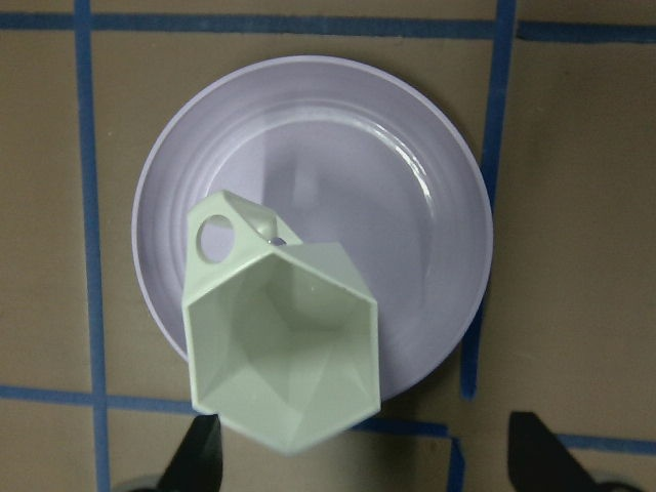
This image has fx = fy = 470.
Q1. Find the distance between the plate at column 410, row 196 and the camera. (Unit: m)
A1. 0.272 m

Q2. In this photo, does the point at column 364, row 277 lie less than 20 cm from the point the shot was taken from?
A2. no

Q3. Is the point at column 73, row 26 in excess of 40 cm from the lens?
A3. no

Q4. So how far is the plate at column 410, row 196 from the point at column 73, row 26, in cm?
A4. 22.1 cm

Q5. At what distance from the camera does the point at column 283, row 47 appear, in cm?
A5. 26.8 cm

